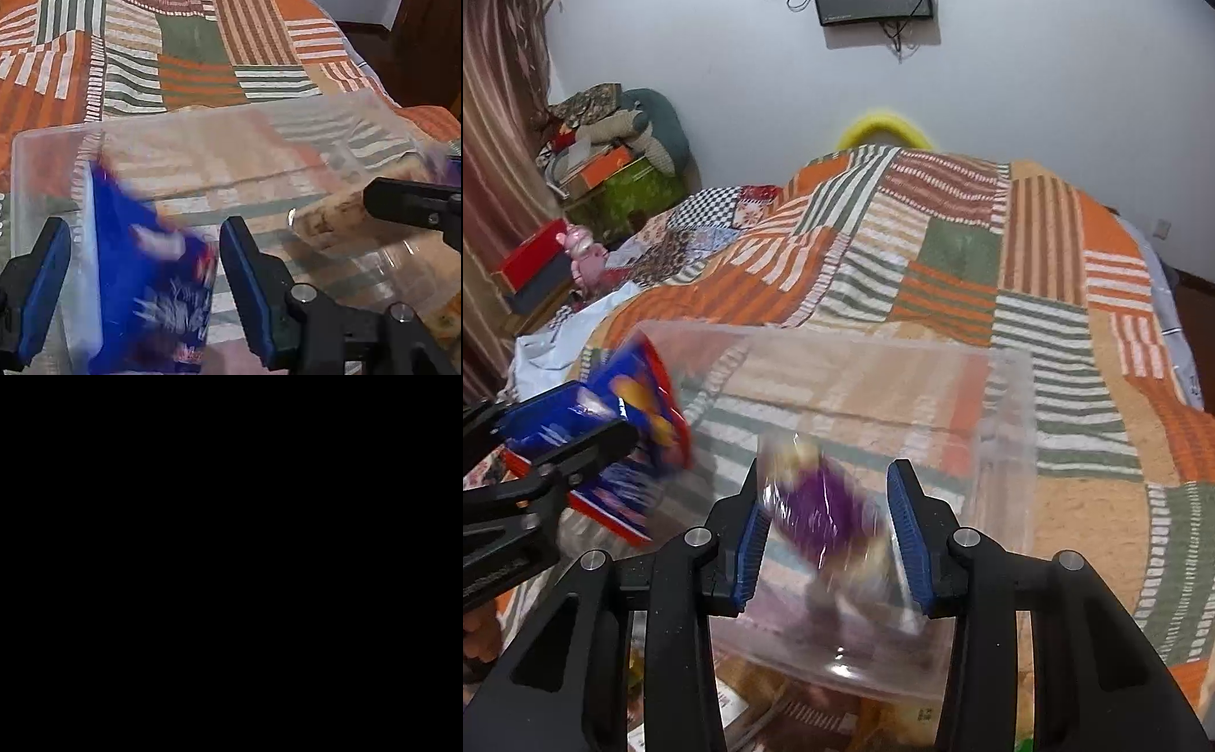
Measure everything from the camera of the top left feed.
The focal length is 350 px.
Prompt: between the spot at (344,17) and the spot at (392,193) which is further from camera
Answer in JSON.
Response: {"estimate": "spot at (344,17)"}

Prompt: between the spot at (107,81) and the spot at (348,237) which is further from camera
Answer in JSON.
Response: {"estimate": "spot at (107,81)"}

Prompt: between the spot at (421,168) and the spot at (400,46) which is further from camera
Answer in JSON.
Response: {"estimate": "spot at (400,46)"}

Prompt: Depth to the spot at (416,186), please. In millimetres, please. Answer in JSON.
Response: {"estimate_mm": 134}

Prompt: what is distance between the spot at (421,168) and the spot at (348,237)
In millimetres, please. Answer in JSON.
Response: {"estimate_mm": 54}

